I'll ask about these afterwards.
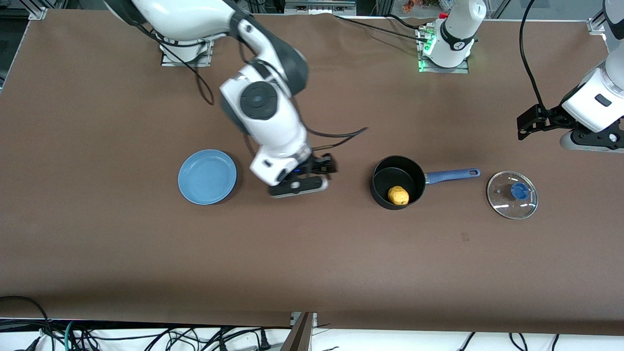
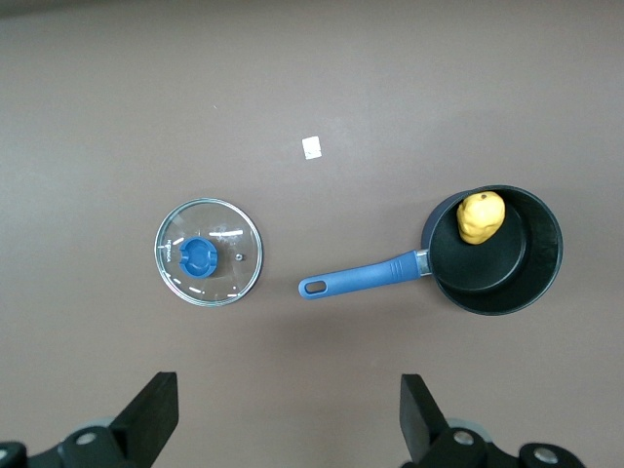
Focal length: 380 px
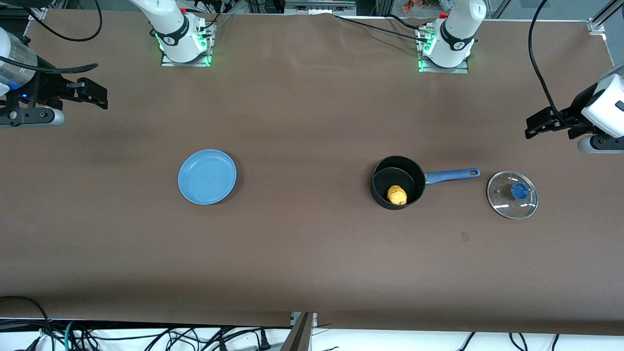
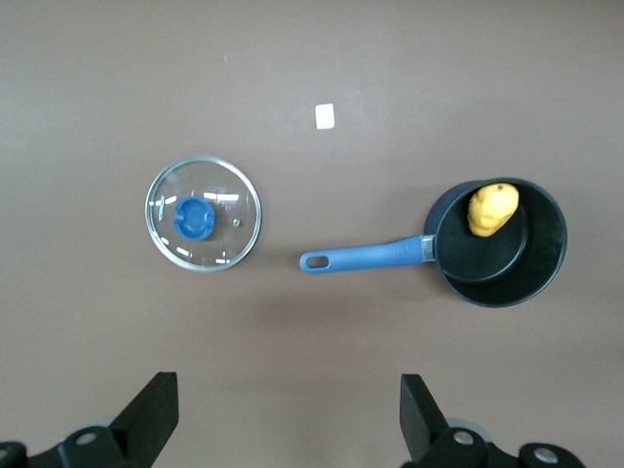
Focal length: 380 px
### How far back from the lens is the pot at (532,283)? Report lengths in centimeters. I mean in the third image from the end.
51.5cm.

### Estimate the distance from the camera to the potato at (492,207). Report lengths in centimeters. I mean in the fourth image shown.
46.1cm.

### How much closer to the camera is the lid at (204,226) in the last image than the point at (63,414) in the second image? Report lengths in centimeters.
12.9cm.

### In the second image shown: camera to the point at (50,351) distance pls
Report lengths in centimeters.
63.4cm.

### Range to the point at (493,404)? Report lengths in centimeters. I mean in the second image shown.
59.0cm.

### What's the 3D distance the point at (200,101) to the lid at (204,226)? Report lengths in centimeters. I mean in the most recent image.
17.9cm.

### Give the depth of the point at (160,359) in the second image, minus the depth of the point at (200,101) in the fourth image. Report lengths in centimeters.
8.4cm.

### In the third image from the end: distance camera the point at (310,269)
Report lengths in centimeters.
58.7cm.

